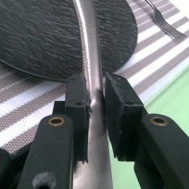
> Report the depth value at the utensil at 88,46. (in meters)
0.118 meters
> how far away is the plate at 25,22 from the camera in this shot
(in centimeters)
21.8 centimeters
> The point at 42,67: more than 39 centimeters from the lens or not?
nope
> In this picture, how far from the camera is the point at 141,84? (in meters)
0.248 meters
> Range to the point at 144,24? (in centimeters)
31.0 centimeters
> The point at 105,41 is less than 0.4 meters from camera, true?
yep
